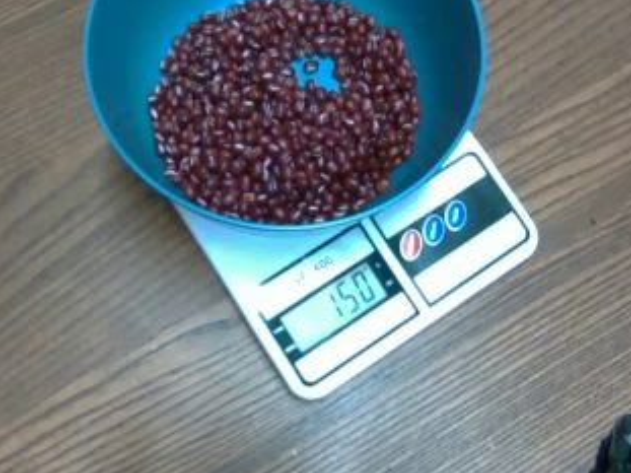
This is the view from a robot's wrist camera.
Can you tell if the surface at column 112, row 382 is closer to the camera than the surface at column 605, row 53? Yes
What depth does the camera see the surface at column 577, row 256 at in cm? 36.3 centimetres
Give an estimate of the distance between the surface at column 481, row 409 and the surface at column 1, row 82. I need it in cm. 32.2 centimetres
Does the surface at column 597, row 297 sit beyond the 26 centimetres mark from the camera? Yes
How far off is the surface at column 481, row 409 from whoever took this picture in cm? 33.7 centimetres
